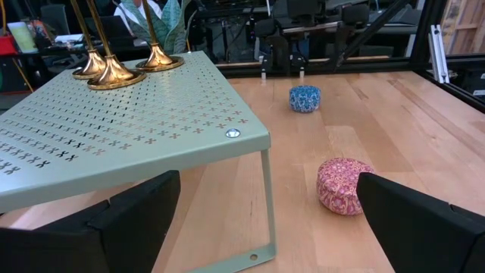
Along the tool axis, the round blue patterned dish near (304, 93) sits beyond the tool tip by 0.394 metres.
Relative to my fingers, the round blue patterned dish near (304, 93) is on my right.
